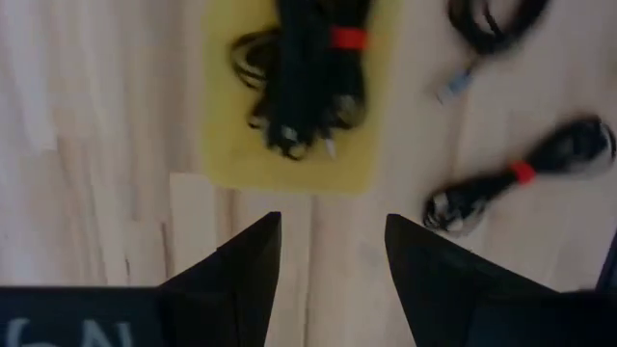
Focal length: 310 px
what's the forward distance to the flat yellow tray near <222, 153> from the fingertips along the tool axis 17.9 centimeters
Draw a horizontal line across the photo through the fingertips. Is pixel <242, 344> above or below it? below
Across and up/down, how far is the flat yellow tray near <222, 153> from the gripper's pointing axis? left: 9.2 centimeters, down: 2.3 centimeters
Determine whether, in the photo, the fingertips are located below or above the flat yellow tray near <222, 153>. below
